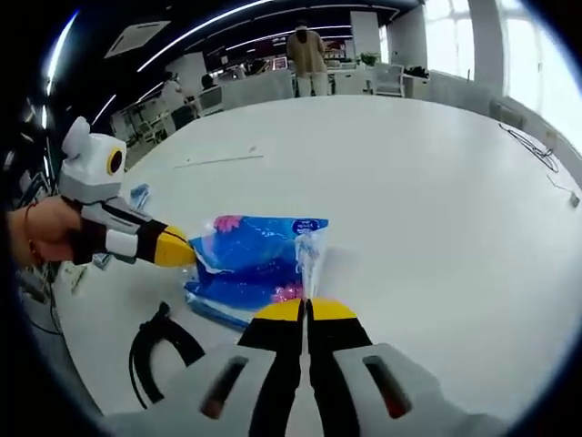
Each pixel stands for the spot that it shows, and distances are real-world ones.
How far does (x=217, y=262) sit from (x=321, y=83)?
8.930ft

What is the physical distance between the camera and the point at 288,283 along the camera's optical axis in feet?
0.45

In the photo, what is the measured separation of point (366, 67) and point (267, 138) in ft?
9.73

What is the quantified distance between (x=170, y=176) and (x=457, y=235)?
1.892 feet

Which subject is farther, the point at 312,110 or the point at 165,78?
the point at 165,78

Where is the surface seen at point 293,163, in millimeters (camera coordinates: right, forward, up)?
(-13, 324, 85)

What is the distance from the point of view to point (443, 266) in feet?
0.49

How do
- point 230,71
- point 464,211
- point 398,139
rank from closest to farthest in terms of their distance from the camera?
point 464,211, point 398,139, point 230,71

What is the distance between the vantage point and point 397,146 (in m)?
0.33

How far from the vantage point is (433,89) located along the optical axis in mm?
1941

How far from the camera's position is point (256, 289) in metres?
0.14

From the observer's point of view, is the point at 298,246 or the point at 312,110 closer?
the point at 298,246

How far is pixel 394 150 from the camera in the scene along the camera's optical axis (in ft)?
1.04

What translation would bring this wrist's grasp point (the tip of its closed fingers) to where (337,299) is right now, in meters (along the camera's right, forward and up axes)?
(0.021, 0.024, -0.019)

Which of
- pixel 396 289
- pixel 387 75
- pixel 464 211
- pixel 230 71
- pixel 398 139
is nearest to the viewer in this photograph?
pixel 396 289

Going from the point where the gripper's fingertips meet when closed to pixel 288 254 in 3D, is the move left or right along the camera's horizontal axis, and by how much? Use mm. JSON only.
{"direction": "left", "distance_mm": 21}

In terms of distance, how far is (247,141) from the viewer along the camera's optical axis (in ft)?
1.46

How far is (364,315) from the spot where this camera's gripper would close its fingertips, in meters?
0.05

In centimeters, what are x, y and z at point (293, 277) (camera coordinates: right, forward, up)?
(-0.6, 13.8, -4.8)

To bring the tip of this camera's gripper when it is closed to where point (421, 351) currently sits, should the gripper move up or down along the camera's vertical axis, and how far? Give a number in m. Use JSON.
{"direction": "down", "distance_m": 0.056}

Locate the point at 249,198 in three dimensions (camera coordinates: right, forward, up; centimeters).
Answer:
(-7.4, 27.2, 2.1)

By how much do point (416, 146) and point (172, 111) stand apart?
413.2 cm

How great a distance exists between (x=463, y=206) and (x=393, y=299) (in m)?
0.18

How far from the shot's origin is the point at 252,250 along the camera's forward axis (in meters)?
0.16

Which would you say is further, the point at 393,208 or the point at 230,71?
the point at 230,71

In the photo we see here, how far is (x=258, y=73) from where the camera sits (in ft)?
6.81

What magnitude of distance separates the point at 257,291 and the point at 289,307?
5.8cm
